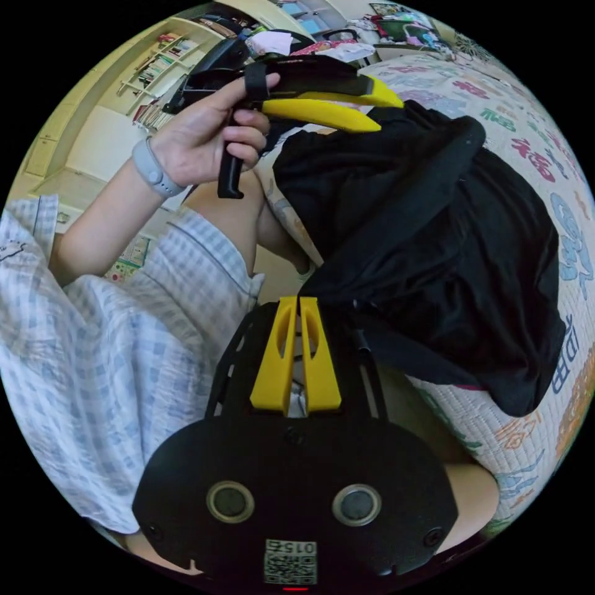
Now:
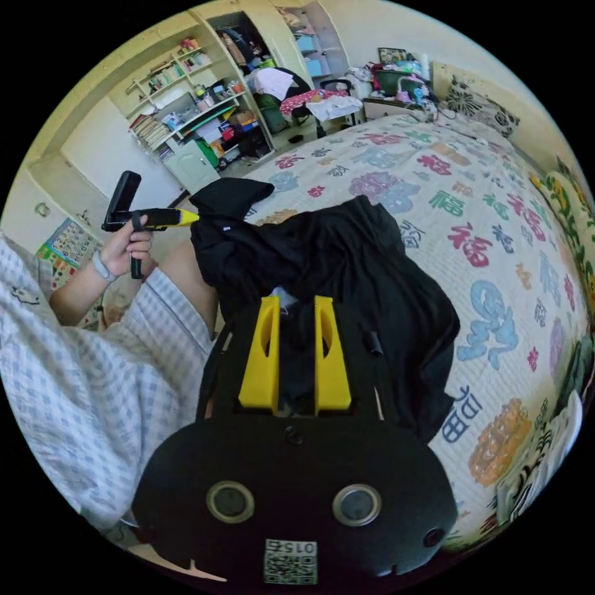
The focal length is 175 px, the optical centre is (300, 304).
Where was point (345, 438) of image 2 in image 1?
on the gripper
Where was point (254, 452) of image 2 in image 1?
on the gripper
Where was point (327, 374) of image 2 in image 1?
moved
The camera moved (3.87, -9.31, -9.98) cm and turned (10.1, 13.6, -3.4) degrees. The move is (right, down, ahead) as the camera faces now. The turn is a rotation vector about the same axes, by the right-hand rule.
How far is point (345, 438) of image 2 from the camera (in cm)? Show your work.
In image 1: it moves with the camera, so can't triangulate
Estimated depth ≈ 4.4 cm
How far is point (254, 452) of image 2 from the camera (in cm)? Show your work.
In image 1: it moves with the camera, so can't triangulate
Estimated depth ≈ 4.0 cm
